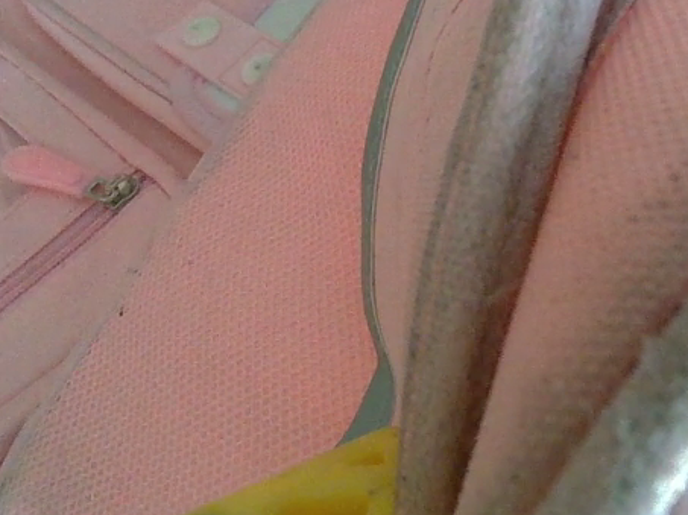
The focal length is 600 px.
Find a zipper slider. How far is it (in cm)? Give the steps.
Location: (34, 167)
Opposite edges: (5, 158), (135, 195)
Size in the image = sqrt((135 - 5)^2 + (195 - 158)^2) = 135 px
Real size: about 5.9 cm
Depth = focal length * real size / size in the image = 600 * 5.9 / 135 = 26.2 cm
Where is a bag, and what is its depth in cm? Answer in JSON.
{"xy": [635, 190], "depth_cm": 6.0}
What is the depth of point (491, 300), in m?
0.07
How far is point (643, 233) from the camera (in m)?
0.06
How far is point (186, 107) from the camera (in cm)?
27.1
